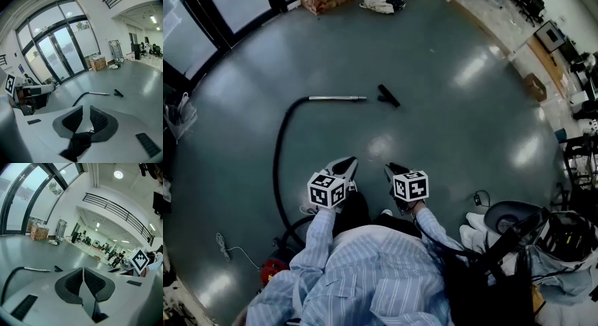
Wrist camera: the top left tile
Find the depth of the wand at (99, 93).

roughly 104.3 cm

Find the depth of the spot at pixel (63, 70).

roughly 222.1 cm

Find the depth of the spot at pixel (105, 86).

roughly 114.2 cm

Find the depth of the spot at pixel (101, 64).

roughly 197.0 cm

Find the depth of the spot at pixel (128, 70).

roughly 122.9 cm

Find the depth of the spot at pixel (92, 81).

roughly 155.6 cm

